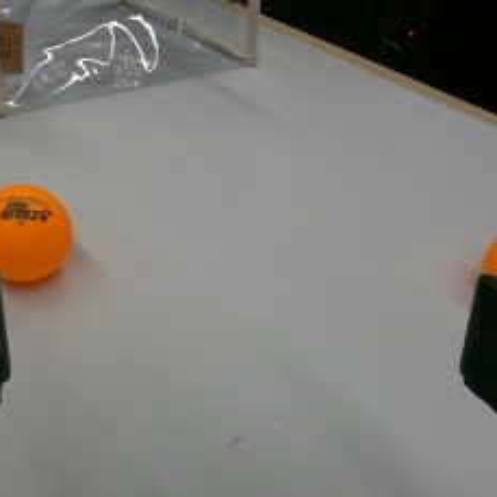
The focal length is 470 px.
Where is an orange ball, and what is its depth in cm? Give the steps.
Pixel: (20, 222)
Opposite edges: (22, 185), (22, 281)
Apparent size = 281 - 185 = 96 px
Real size ≈ 3.8 cm
Depth = focal length · real size / apparent size = 470 · 3.8 / 96 = 18.6 cm
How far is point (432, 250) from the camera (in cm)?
25.9
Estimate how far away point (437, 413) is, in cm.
18.3
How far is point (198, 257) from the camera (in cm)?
23.2
